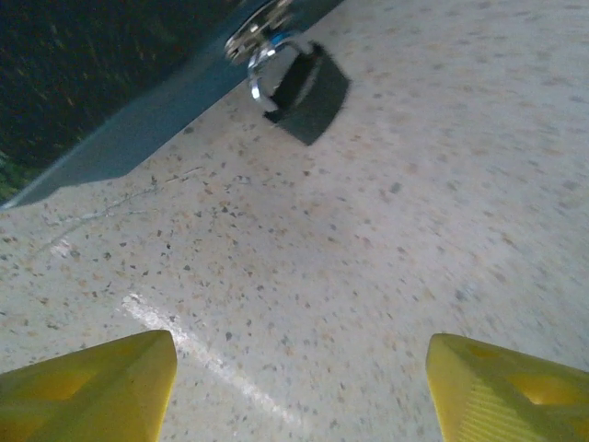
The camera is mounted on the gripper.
In this photo, of the point at (x=55, y=97) and the padlock at (x=304, y=85), the more distant one is the padlock at (x=304, y=85).
The grey shackle at (x=259, y=57) appears at a camera distance of 11.0 cm.
The distance between the camera and the dark box at (x=102, y=75) comes out to 7.9 cm.
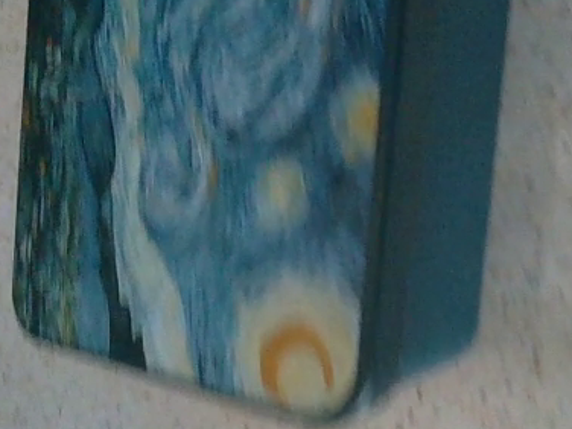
In this photo, of the point at (x=356, y=169) and the point at (x=425, y=349), the more distant one is the point at (x=425, y=349).
The painted box at (x=228, y=136) appears at a camera distance of 14.3 cm.
The distance between the camera and the point at (x=531, y=148) comes out to 17.2 cm.
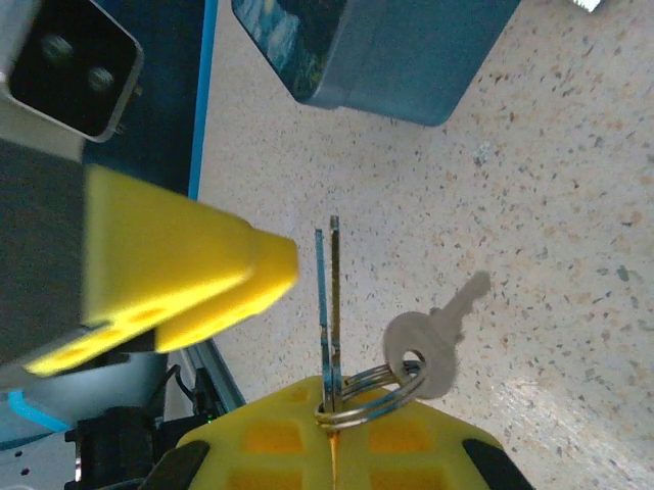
In this photo, of the point at (x=97, y=258) and the point at (x=274, y=321), the more distant one is the point at (x=274, y=321).
The point at (x=356, y=287) appears at a camera distance of 25.1 cm.
The distance between the camera and the point at (x=597, y=32) comes out to 13.5 cm.
